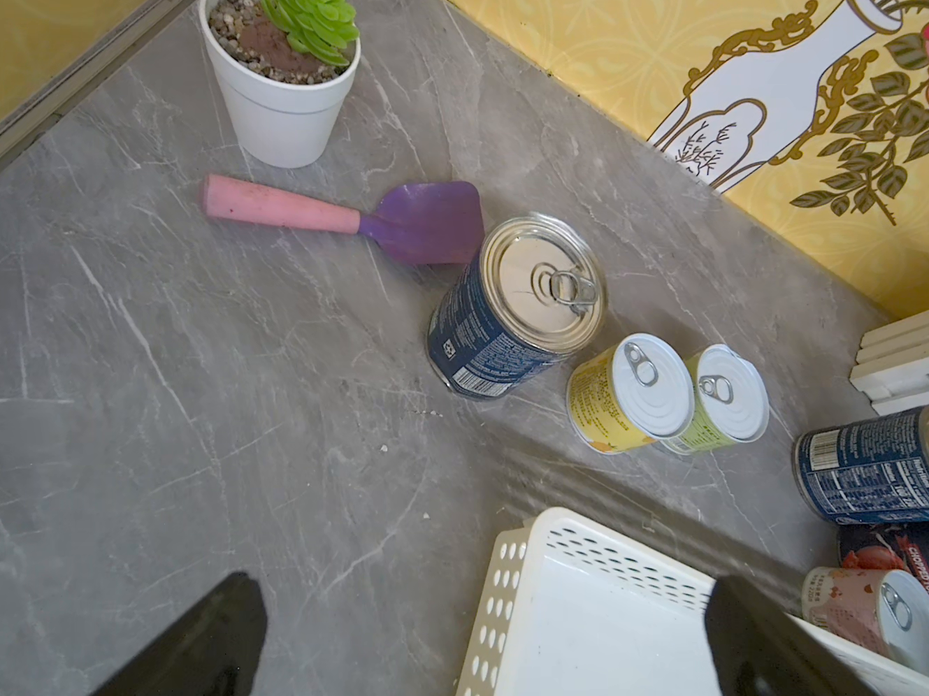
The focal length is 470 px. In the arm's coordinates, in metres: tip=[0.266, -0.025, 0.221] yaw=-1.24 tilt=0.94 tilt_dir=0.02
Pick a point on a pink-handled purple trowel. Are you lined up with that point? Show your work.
Pink-handled purple trowel: at (340, 220)
Going straight down, the gripper lands at: (338, 568)
Error right in the image ≈ -0.024 m
Error up in the image ≈ 0.217 m
Image right, in the arm's axes = (cos(yaw), sin(yaw)) = (cos(-1.24), sin(-1.24)) = (0.325, -0.946)
Image up, in the arm's axes = (-sin(yaw), cos(yaw)) = (0.946, 0.325)
Move = error right × image right + error up × image up = -0.024 × (0.325, -0.946) + 0.217 × (0.946, 0.325) = (0.197, 0.093) m
Goal = tip + move = (0.266, -0.025) + (0.197, 0.093) = (0.463, 0.068) m
Length of the move = √(0.197² + 0.093²) = 0.218 m
Lined up (within 0.02 m)? 0.218 ≥ 0.02, so no
